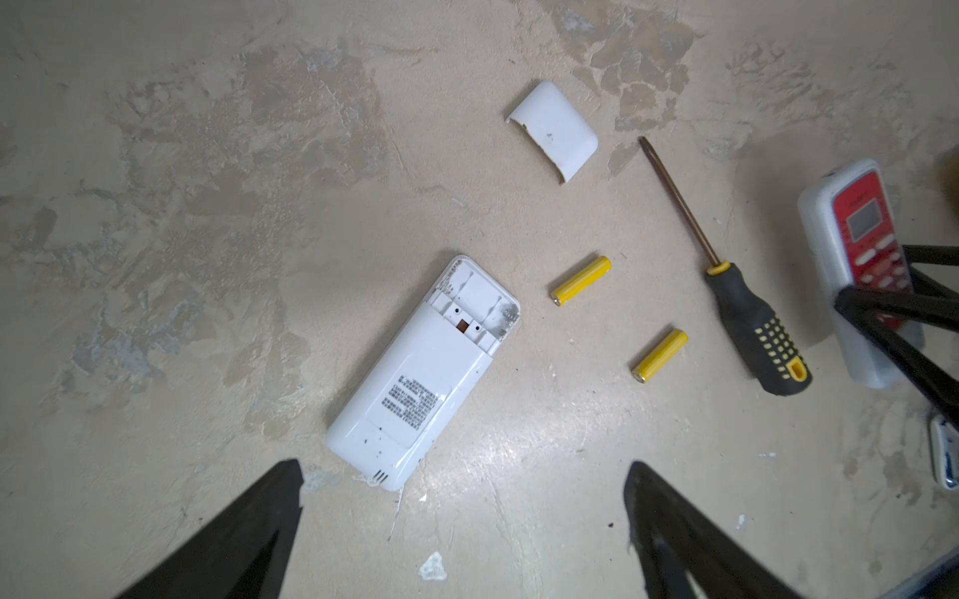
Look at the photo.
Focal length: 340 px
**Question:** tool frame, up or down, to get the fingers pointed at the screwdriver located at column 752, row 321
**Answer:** Down

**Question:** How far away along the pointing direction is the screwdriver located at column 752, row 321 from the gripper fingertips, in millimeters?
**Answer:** Around 125 mm

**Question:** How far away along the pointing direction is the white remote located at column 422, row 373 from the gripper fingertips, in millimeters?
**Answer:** Around 91 mm

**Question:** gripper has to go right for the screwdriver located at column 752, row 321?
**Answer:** Yes

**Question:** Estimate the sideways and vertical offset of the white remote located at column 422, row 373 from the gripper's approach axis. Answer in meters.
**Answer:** Left by 0.020 m, then down by 0.039 m

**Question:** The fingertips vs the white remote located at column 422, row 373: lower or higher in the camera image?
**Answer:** Lower

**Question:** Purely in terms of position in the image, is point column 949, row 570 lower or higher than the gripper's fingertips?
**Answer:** Lower

